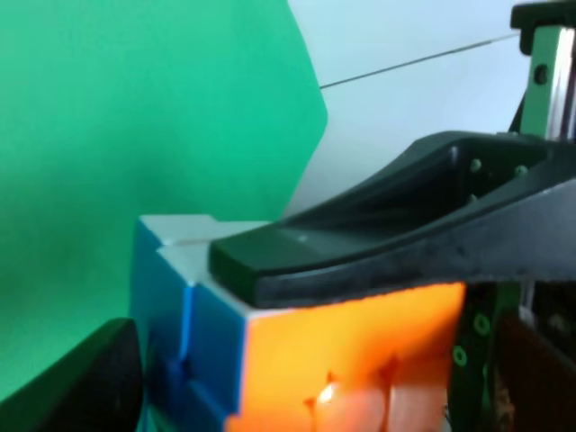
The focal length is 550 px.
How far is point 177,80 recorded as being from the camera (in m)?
0.46

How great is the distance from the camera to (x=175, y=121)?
0.45 meters

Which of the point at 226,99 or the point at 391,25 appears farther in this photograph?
the point at 391,25

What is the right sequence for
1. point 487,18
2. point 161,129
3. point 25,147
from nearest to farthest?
point 25,147, point 161,129, point 487,18

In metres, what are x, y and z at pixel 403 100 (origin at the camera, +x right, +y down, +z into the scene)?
(0.167, -0.161, 0.786)

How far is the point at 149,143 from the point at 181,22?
12.4 centimetres

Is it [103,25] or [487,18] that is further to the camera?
[487,18]

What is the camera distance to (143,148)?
1.343ft

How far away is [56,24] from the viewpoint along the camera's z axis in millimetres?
353

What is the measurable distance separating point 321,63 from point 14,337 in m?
0.59

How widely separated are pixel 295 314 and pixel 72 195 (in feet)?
0.95

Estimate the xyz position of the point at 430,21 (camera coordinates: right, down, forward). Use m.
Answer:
(0.191, -0.256, 0.736)

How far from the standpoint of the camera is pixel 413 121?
791 mm

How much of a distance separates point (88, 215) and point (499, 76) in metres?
0.59

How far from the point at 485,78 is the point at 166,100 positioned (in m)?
0.48

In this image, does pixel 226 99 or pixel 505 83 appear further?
pixel 505 83

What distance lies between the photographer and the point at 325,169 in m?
0.80

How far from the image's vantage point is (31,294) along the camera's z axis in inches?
12.51

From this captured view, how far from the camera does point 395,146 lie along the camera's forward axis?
2.672 ft

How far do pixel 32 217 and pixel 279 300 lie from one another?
275 millimetres

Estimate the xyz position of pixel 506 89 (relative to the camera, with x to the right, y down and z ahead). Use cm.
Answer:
(29.2, -16.5, 73.6)

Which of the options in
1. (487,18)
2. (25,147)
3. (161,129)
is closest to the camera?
(25,147)

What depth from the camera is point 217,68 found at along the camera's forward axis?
0.51 meters
